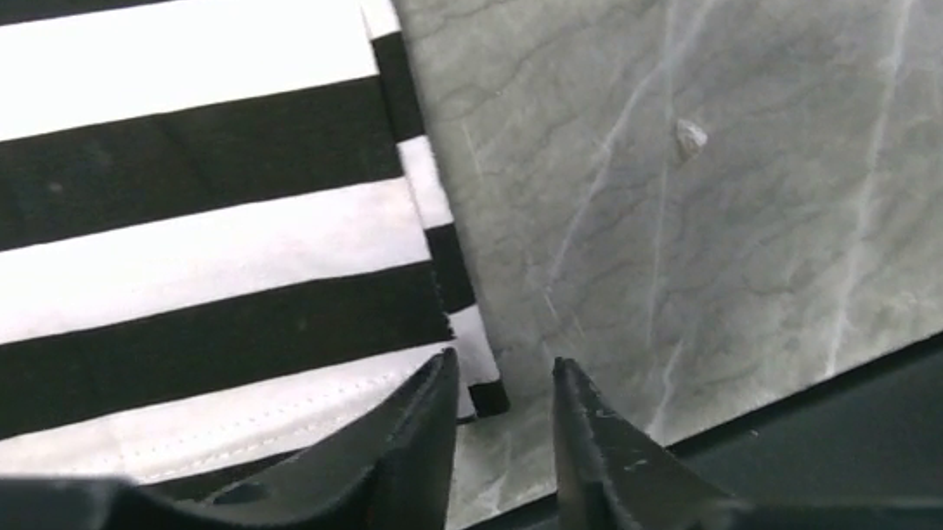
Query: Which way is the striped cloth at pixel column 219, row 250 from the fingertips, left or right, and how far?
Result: 5.8 centimeters to the left
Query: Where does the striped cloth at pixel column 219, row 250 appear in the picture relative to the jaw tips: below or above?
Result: Above
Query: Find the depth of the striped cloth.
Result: About 13.8 centimeters
